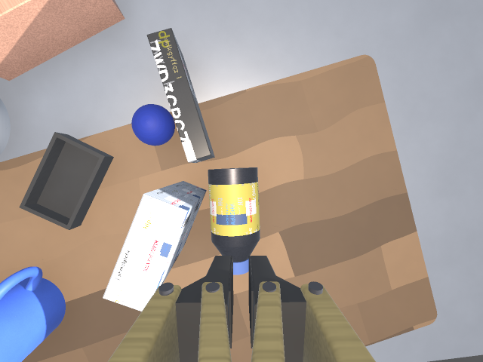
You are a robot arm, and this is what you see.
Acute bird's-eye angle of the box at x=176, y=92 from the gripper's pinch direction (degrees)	73
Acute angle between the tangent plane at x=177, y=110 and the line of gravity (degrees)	90
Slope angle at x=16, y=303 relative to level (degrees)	89
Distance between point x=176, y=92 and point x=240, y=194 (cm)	11
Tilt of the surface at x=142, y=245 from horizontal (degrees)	0
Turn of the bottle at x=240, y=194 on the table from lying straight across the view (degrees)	88
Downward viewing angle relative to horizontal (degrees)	85
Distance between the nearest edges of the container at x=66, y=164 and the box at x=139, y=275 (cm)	8
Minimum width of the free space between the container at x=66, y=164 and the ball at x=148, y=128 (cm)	4
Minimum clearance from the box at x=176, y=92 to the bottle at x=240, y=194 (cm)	1
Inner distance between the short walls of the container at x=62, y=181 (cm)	8
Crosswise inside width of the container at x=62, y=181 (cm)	5
